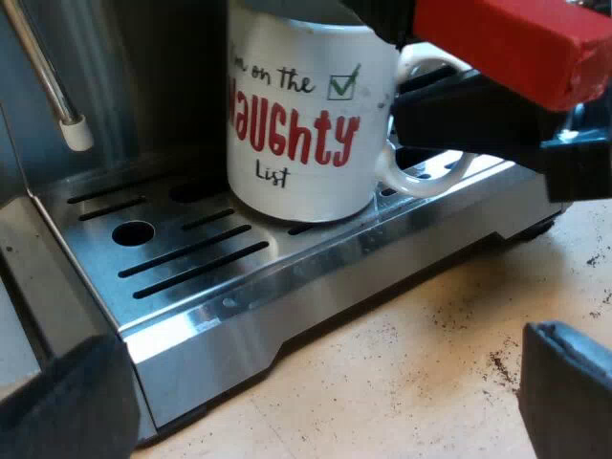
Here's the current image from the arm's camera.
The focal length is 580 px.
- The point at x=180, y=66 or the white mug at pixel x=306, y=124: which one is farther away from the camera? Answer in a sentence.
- Depth comparison of the point at x=180, y=66 and the white mug at pixel x=306, y=124: the farther is the point at x=180, y=66.
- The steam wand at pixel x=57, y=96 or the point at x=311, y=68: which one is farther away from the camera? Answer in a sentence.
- Depth comparison of the steam wand at pixel x=57, y=96 and the point at x=311, y=68: the farther is the steam wand at pixel x=57, y=96.
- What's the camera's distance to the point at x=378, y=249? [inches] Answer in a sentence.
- The distance from the camera to the point at x=378, y=249 is 11.2 inches.
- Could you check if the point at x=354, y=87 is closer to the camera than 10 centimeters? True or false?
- False.
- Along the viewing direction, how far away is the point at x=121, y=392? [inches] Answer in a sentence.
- The point at x=121, y=392 appears at a camera distance of 4.5 inches.
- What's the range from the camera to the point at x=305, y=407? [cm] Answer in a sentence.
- Measured from the camera, the point at x=305, y=407 is 26.8 centimeters away.
